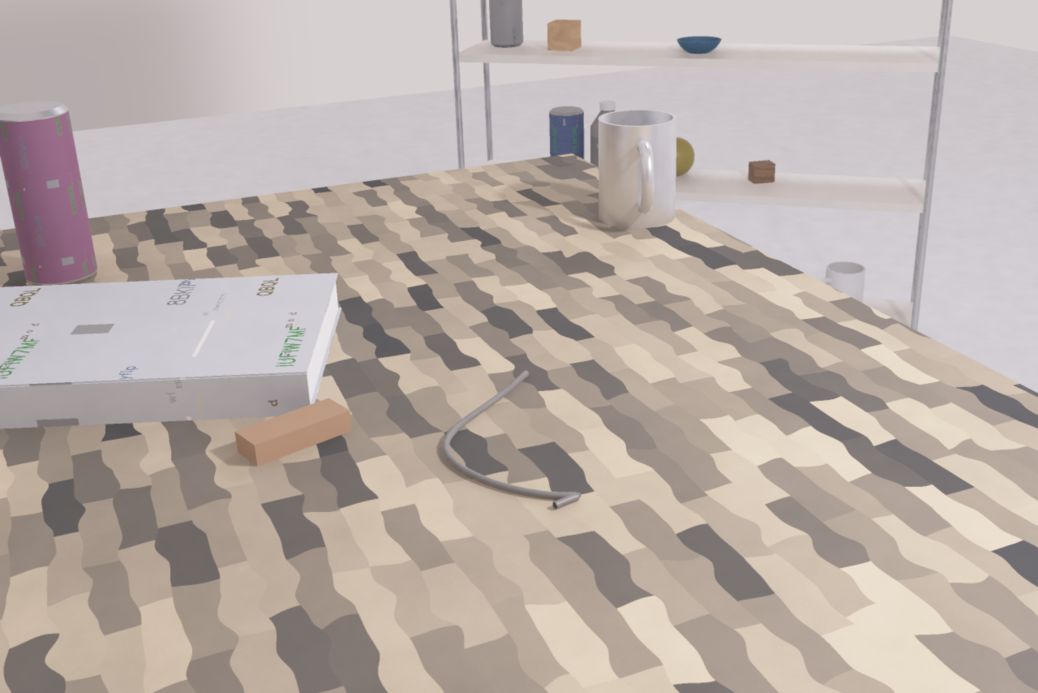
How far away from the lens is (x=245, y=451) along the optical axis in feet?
2.10

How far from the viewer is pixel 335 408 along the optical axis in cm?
66.4

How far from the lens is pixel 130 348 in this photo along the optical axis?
717 millimetres

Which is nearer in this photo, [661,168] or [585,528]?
[585,528]

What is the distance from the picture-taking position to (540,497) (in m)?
0.59

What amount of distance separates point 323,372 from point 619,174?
13.88 inches

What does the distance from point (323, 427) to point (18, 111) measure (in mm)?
392

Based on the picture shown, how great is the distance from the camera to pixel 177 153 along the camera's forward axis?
4622mm

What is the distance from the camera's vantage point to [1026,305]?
288.5cm

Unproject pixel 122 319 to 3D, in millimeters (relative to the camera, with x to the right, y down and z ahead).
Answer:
(-256, -18, 763)

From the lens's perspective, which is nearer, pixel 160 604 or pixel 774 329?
pixel 160 604

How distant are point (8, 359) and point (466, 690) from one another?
1.308 feet

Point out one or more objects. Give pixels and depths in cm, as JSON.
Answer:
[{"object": "block", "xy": [293, 432], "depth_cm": 64.1}, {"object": "can", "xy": [46, 193], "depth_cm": 87.2}]

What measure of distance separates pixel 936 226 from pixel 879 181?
143.6 cm

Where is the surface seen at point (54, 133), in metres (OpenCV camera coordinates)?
(-0.340, -0.156, 0.863)

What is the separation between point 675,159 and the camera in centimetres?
99.2

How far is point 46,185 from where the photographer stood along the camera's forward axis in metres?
0.87

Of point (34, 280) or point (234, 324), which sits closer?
point (234, 324)
